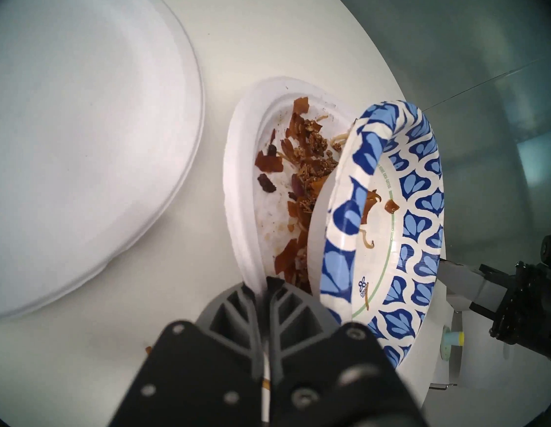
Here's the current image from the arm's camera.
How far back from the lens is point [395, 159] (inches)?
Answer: 7.9 in
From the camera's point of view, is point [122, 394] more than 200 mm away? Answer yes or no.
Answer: no
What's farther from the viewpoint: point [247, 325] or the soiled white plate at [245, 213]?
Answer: the soiled white plate at [245, 213]
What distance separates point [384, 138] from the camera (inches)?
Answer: 4.4 in
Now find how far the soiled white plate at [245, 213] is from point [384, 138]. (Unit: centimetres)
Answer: 7.5 cm
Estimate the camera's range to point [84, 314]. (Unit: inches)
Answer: 4.0 in
